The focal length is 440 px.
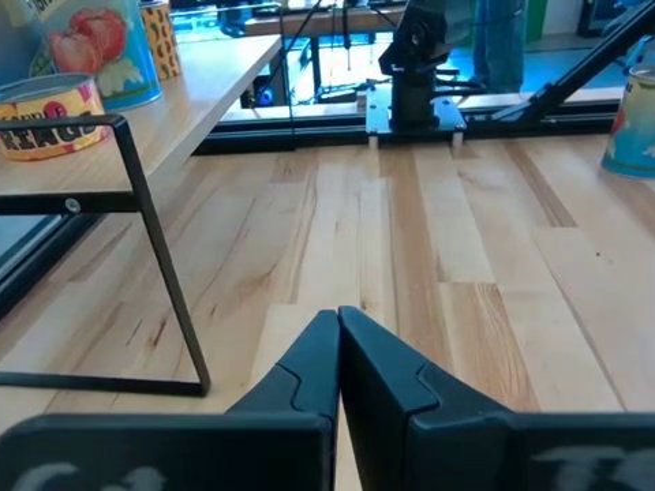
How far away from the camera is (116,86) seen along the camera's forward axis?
0.295m

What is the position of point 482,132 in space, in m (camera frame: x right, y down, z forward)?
(0.197, -0.145, 0.585)

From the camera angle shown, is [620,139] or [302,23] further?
[302,23]

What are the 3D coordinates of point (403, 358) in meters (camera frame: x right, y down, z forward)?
(0.013, 0.020, 0.078)

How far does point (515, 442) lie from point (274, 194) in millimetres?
475

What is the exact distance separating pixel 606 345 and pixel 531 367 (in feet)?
0.181

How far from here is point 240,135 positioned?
0.608m

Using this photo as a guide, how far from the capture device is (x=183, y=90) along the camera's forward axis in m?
0.335

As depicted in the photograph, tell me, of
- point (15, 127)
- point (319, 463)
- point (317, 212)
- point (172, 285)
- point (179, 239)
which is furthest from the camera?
point (317, 212)

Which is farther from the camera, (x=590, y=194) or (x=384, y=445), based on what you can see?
(x=590, y=194)

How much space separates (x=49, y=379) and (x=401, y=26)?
513mm

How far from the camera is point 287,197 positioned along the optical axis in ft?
1.612

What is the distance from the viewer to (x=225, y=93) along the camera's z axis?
0.326 m

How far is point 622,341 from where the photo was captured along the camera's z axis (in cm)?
29.9

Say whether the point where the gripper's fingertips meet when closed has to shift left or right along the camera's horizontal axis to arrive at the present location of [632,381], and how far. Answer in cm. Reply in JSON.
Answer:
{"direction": "right", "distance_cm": 17.9}

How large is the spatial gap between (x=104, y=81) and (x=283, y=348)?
0.221m

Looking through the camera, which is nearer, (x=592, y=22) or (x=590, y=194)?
(x=590, y=194)

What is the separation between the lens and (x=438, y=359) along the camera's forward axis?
294mm

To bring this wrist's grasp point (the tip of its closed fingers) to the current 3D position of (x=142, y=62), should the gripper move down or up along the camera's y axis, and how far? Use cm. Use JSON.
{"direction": "up", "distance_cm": 15.0}

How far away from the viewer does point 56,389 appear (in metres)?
0.284

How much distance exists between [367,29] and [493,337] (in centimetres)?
169.5

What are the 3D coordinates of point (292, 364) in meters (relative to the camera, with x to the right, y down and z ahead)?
(-0.006, 0.020, 0.073)

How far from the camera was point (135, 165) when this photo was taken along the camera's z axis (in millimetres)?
191

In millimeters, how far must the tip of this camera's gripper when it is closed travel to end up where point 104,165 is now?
174

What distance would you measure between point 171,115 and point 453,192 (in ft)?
0.994

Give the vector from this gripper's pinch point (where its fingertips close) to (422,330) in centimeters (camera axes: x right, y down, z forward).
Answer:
(6.4, 4.0, 20.6)

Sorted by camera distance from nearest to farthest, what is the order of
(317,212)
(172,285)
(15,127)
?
(15,127)
(172,285)
(317,212)
